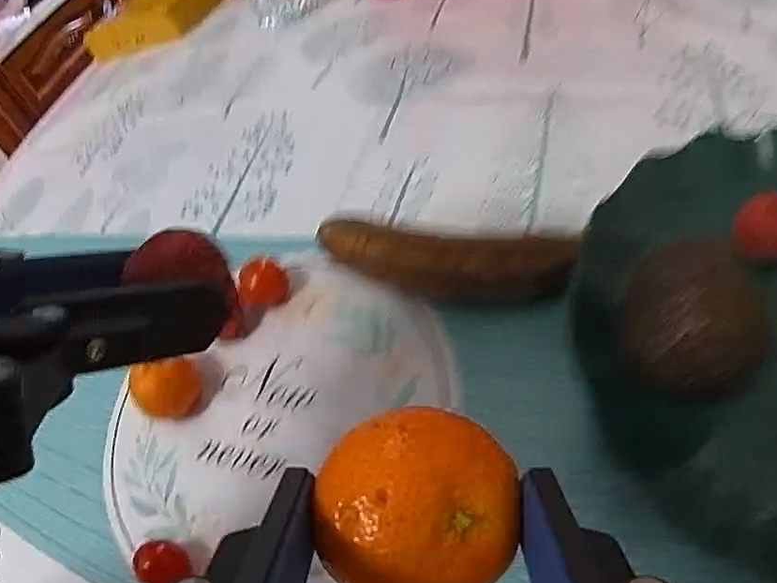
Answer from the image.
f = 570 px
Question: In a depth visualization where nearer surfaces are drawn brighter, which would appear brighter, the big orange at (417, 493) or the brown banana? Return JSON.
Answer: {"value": "the big orange"}

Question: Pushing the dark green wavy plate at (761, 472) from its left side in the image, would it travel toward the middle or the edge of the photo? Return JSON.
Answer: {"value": "the edge"}

